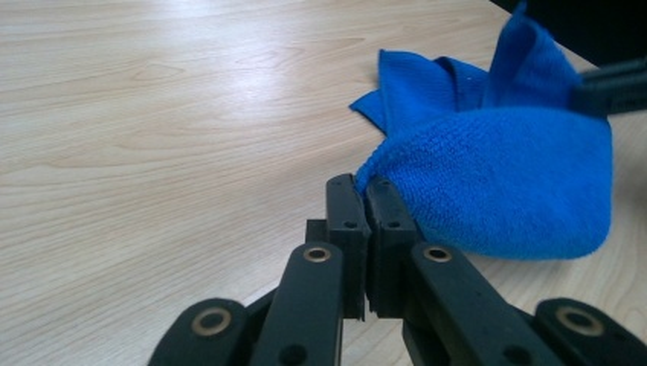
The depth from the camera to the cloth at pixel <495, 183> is 138 mm.
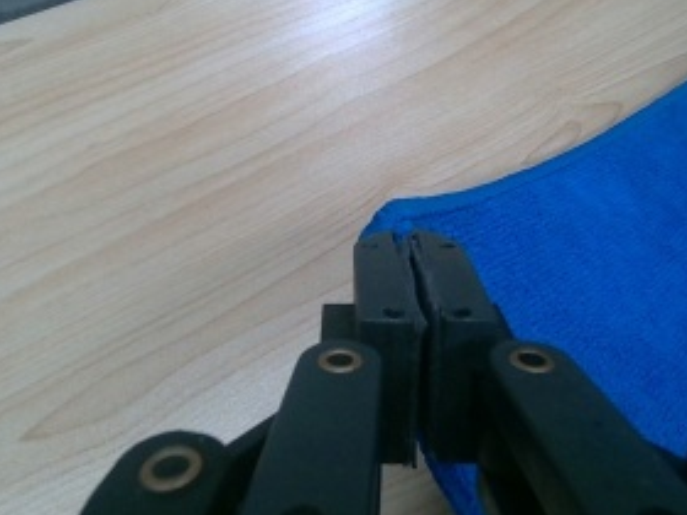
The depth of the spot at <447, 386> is 82 mm.
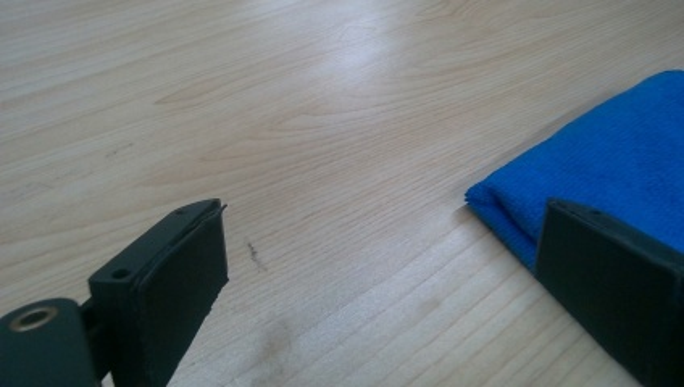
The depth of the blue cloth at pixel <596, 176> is 152 mm.
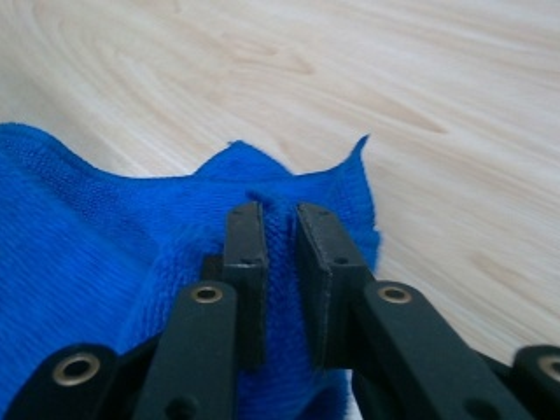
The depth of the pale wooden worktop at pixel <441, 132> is 183 mm.
